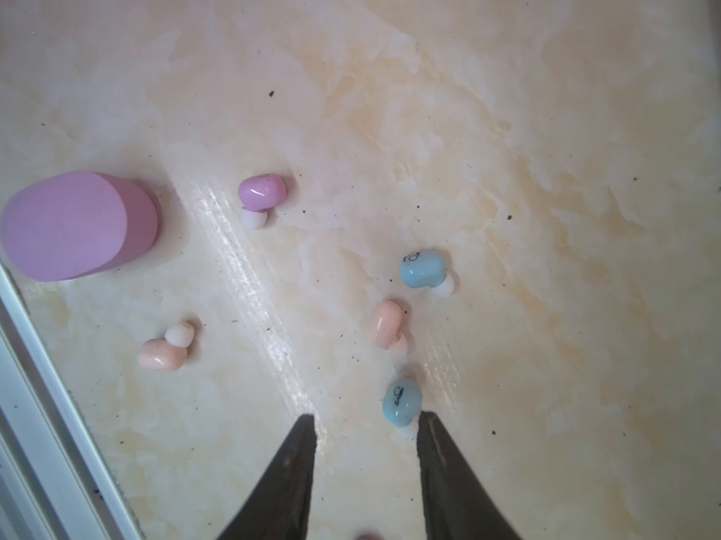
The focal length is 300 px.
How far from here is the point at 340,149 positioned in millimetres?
146

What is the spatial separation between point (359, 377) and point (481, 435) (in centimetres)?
7.1

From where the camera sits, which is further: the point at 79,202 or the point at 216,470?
the point at 216,470

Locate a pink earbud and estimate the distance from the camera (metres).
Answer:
(385, 322), 0.150 metres

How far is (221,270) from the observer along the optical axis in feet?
0.512

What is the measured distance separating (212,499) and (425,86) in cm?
23.2

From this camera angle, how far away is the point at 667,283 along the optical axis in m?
0.148

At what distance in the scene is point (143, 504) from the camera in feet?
0.571

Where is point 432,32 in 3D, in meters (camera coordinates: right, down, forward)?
(0.034, -0.104, 0.138)

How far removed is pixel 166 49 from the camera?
14.4cm

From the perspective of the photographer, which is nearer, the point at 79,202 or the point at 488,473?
the point at 79,202

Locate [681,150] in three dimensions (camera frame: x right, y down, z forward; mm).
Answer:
(153, -53, 140)

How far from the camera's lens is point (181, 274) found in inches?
6.19

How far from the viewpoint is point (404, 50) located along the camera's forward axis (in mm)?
140

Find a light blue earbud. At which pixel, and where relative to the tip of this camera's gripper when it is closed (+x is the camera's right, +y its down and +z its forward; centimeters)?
[401,402], offset (1.8, 1.1, 5.0)

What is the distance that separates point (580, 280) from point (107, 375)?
0.822ft

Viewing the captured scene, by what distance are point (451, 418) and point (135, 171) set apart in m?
0.200

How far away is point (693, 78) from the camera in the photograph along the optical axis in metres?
0.136
